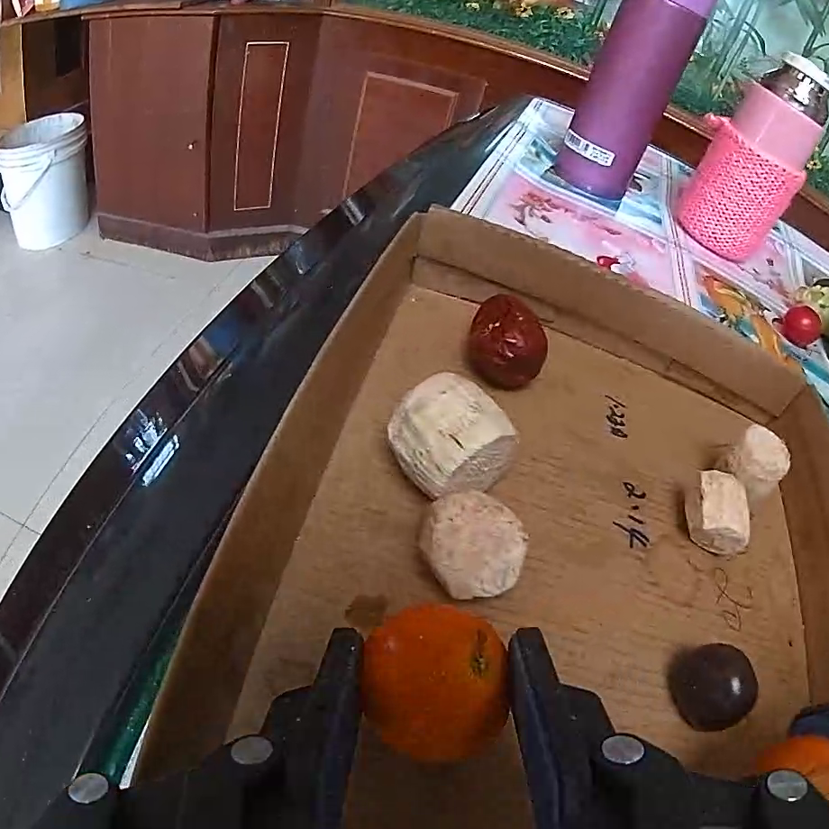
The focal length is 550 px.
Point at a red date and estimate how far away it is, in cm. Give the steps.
Location: (507, 345)
Opposite edges: (471, 324), (544, 361)
Size in the image = √((544 − 471)² + (361 − 324)²) = 82 px
Actual size ≈ 3.0 cm
Distance from the camera = focal length × actual size / size in the image = 550 × 3.0 / 82 = 20.1 cm
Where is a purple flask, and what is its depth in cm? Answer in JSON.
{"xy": [622, 104], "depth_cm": 31.2}
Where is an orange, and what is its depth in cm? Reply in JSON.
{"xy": [432, 674], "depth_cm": 10.7}
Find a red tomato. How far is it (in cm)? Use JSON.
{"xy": [802, 324], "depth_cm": 31.5}
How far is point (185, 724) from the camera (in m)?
0.099
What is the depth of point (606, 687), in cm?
15.0
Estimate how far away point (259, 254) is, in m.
1.409
